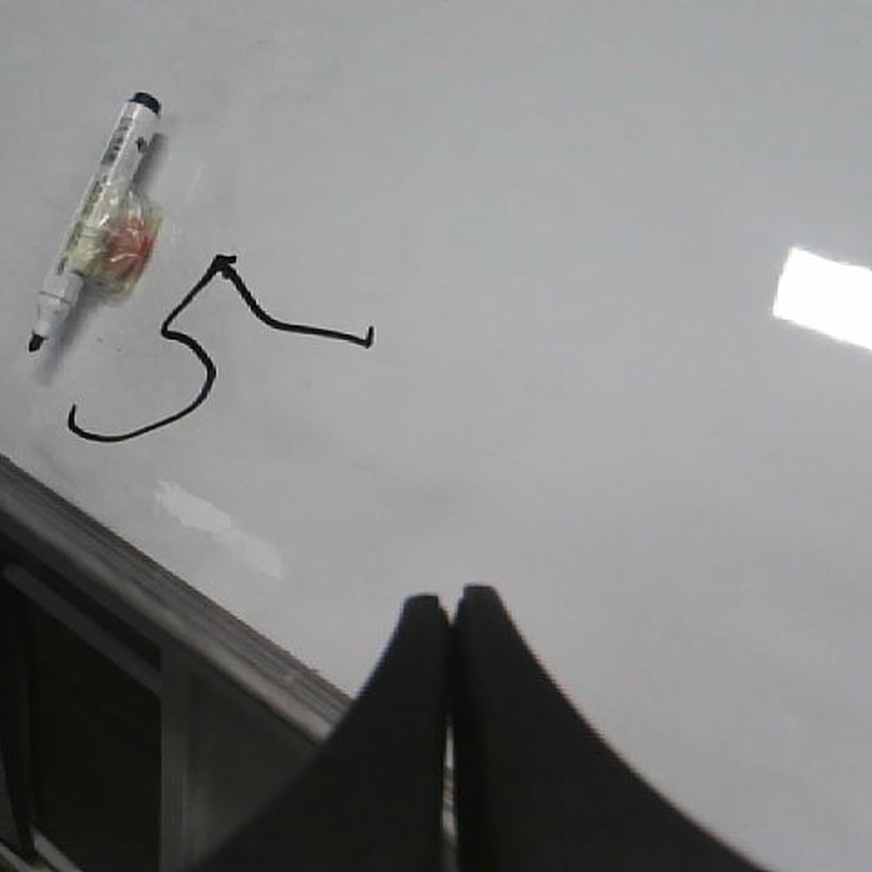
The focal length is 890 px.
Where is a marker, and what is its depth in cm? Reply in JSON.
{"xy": [135, 126], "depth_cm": 42.2}
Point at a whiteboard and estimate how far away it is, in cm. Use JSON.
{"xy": [745, 522], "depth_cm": 29.6}
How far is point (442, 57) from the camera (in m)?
0.40
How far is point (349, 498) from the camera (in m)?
0.34
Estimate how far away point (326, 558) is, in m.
0.34
